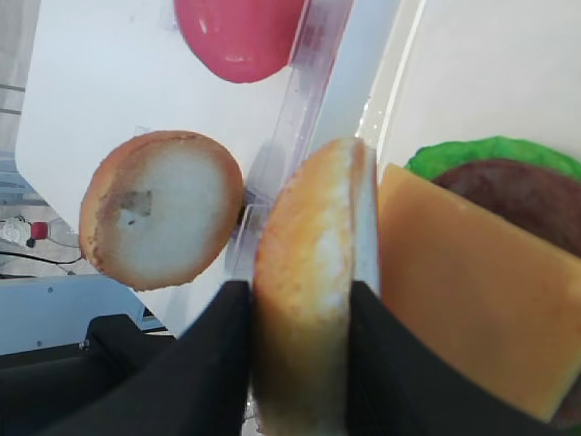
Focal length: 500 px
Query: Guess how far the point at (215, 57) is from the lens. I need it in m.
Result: 0.255
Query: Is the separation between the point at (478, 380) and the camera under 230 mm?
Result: yes
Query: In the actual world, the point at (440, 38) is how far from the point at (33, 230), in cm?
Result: 89.1
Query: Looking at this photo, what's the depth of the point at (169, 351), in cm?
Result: 8.6
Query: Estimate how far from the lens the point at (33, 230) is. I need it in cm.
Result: 93.8
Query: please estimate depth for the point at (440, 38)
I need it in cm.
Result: 23.8
